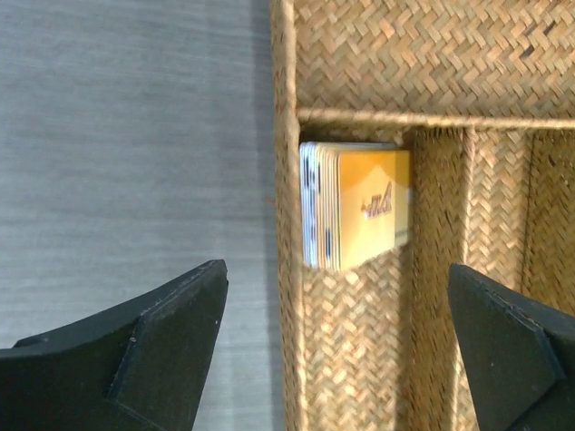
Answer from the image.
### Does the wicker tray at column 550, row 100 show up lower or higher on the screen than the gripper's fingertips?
In the 2D image, the wicker tray at column 550, row 100 appears higher than the gripper's fingertips.

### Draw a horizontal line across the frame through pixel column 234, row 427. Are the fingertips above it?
Yes.

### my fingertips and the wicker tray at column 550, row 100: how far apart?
0.200 m away.

